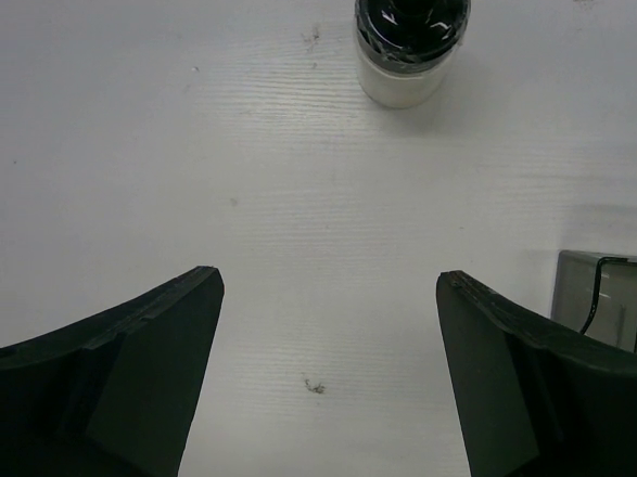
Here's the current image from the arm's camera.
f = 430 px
Does the hand's line of travel pass the pale black-capped bottle at a distance of 3 cm or less?
No.
Camera distance of the pale black-capped bottle in centimeters?
19.0 cm.
